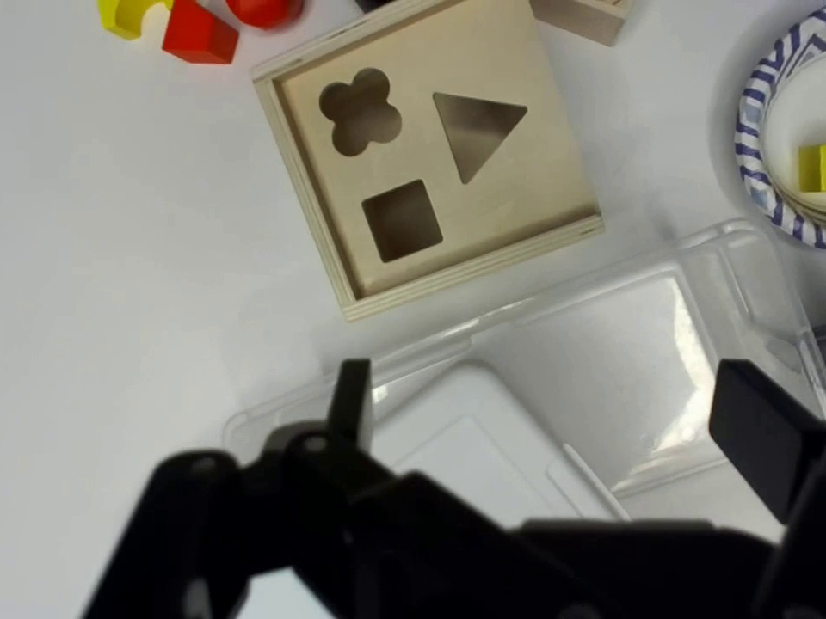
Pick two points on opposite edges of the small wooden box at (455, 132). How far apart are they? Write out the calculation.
True span ≈ 14.0 cm
Edges: (295, 189), (559, 96)
Span in the image = √((559 - 295)² + (189 - 96)²) = 280 px
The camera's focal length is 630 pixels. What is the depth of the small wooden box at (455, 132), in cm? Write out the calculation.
Distance from the camera = focal length × true span / span in the image = 630 × 14.0 / 280 = 31.5 cm
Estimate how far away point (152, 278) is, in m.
0.498
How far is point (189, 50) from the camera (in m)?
0.430
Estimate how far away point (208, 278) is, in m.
0.489
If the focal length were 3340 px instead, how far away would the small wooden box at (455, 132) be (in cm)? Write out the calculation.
Distance from the camera = focal length × true span / span in the image = 3340 × 14.0 / 280 = 167.0 cm
